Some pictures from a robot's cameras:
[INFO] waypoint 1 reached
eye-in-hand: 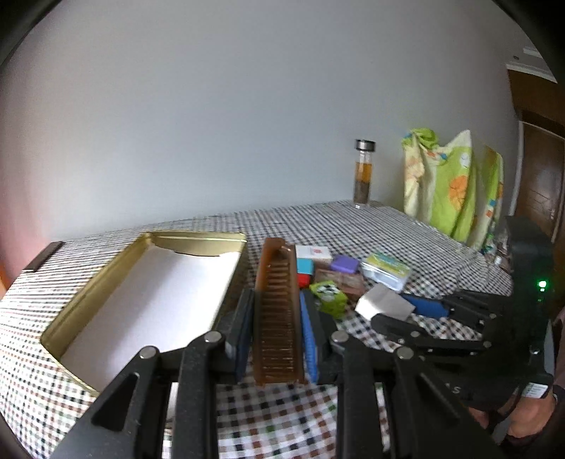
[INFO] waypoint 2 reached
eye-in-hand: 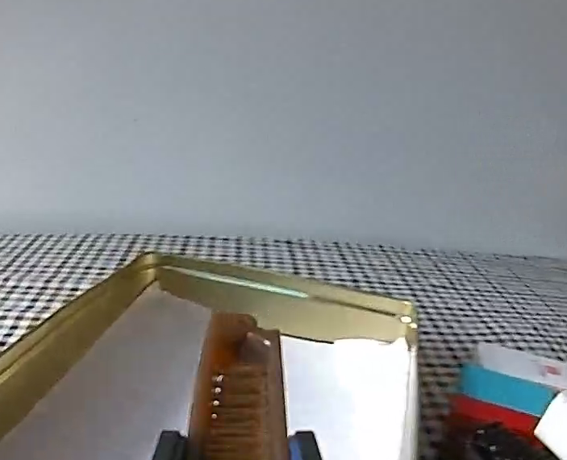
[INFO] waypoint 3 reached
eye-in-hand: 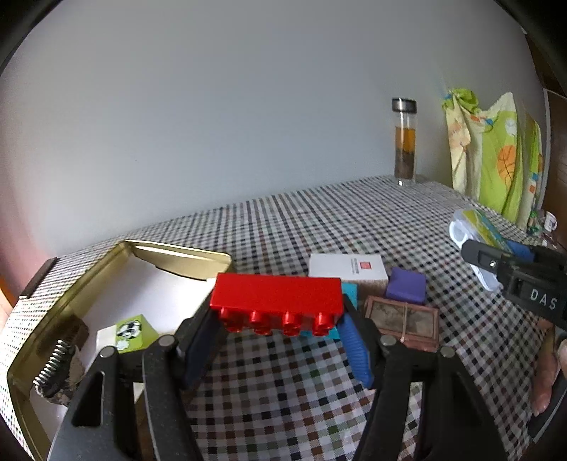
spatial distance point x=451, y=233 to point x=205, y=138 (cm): 40.7
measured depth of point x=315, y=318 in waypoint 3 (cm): 9.1
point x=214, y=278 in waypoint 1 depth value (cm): 29.5
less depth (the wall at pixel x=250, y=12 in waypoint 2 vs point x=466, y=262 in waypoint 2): wall at pixel x=250, y=12 in waypoint 2
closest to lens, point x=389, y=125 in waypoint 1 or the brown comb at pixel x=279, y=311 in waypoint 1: brown comb at pixel x=279, y=311 in waypoint 1
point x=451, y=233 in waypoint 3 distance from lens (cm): 13.8
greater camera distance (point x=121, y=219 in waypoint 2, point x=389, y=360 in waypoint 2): point x=121, y=219 in waypoint 2
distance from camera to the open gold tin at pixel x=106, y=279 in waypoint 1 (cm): 22.7
